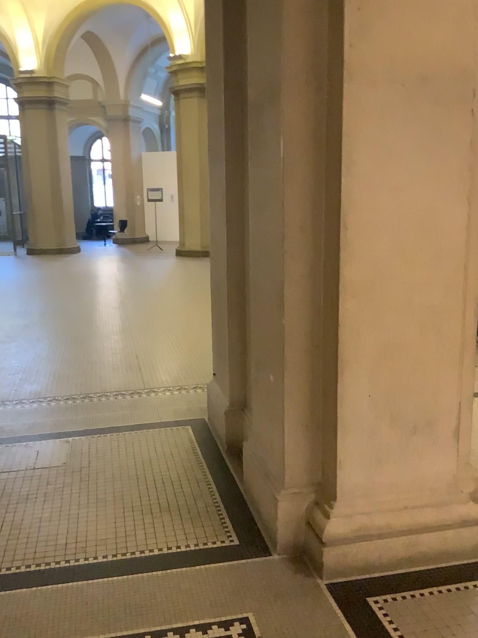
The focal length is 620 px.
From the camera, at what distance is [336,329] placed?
2.45m

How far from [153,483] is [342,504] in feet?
3.96

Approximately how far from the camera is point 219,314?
3.75 meters

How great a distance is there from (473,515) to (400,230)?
1.27 m

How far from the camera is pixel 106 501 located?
3.14 metres

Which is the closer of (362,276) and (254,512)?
(362,276)

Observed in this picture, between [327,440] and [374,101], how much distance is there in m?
1.38

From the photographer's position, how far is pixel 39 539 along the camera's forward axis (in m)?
2.79

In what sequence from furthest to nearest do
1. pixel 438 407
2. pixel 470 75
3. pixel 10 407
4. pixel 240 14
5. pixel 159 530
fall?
1. pixel 10 407
2. pixel 240 14
3. pixel 159 530
4. pixel 438 407
5. pixel 470 75

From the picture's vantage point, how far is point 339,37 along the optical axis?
235cm

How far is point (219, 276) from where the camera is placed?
12.1 feet

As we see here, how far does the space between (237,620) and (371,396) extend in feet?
3.22

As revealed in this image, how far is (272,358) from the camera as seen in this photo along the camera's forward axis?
2815 mm

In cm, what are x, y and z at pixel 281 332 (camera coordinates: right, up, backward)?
(18, -6, -269)

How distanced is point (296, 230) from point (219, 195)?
1.11 m

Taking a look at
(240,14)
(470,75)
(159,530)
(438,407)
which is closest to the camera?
(470,75)

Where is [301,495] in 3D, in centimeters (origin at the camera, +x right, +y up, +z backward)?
(27, -76, -269)

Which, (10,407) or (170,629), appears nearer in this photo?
(170,629)

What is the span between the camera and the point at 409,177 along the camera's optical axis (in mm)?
2370

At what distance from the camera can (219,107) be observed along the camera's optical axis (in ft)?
11.3

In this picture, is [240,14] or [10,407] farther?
[10,407]

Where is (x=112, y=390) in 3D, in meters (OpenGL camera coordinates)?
(-0.99, -0.56, -4.82)

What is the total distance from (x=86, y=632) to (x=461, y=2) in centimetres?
264
